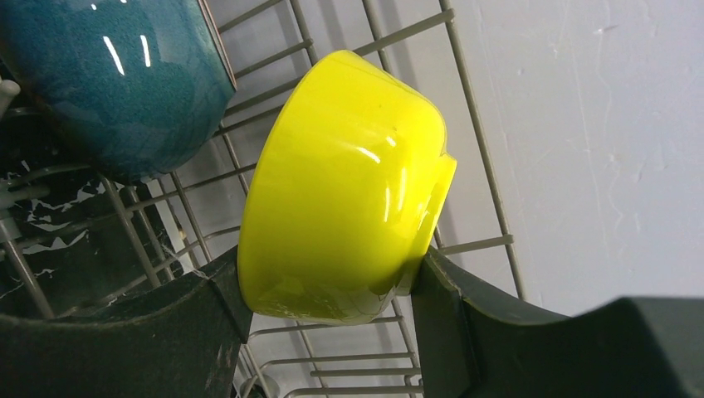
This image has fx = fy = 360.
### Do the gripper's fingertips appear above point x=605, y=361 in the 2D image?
yes

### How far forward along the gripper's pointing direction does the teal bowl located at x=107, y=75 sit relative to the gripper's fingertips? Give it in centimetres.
around 5.5 centimetres

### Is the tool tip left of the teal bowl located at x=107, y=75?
no

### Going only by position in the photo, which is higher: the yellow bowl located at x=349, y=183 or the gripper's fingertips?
the yellow bowl located at x=349, y=183

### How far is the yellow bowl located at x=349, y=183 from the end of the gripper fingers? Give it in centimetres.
around 5.2 centimetres

